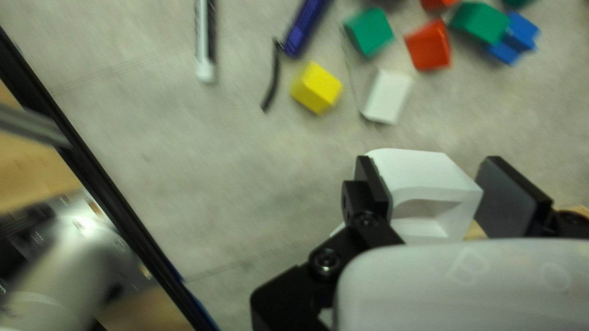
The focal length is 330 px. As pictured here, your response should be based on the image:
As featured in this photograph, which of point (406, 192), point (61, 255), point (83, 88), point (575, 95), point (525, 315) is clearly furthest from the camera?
point (575, 95)

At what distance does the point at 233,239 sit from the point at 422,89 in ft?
1.023

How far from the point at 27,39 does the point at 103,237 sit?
235mm

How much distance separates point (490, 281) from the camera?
2.79 inches

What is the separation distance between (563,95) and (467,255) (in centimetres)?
44.7

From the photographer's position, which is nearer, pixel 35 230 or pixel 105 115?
pixel 105 115

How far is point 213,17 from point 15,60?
0.624ft

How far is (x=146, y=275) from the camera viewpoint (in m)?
0.465

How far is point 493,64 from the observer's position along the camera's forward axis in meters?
0.374

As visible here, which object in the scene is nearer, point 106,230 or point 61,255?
point 61,255

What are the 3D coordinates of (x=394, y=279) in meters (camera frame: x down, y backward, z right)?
(0.025, -0.073, 0.022)

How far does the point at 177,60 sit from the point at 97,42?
0.075 meters

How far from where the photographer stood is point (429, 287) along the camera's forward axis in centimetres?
7.0

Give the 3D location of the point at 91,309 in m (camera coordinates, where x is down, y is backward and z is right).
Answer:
(0.156, -0.356, -0.221)

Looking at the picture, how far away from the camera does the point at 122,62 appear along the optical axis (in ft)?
1.089

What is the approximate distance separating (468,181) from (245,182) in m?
0.298

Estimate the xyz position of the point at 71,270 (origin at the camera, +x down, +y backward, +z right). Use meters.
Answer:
(0.113, -0.356, -0.242)

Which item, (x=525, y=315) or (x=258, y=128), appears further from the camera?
(x=258, y=128)

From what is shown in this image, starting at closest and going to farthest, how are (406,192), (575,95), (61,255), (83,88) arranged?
(406,192), (83,88), (61,255), (575,95)

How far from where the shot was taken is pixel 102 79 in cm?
33.8

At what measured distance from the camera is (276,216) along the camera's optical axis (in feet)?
1.468

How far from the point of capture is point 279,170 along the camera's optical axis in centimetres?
41.3

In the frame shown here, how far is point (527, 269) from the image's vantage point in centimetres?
7.3
